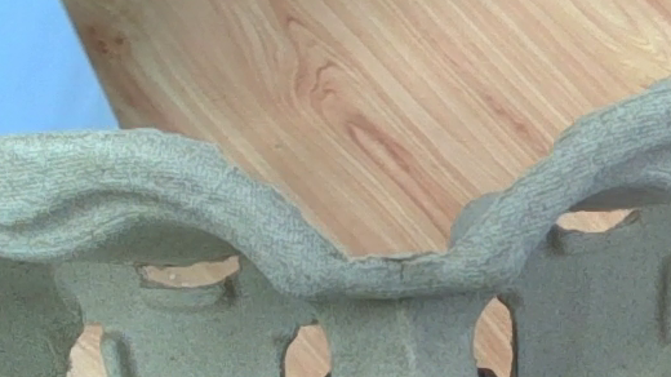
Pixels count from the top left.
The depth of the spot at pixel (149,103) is 21 inches.
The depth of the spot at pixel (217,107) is 21 inches.
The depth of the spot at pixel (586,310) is 6 inches.
